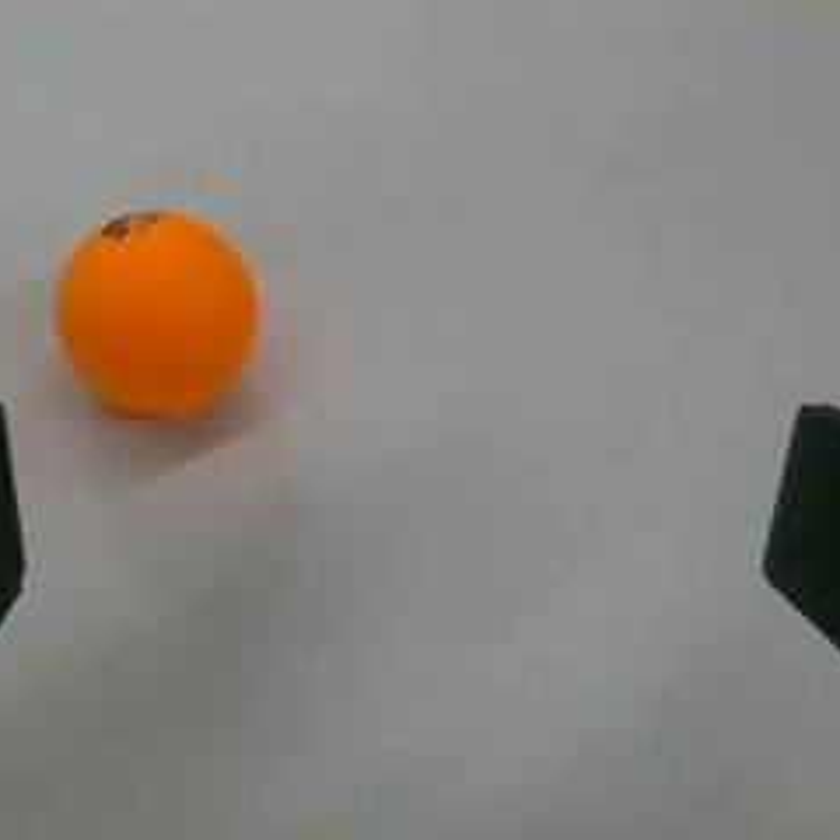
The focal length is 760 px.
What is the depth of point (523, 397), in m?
0.181
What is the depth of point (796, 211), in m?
0.230
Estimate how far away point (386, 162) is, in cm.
21.8
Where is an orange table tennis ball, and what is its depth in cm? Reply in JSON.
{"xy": [155, 302], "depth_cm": 13.8}
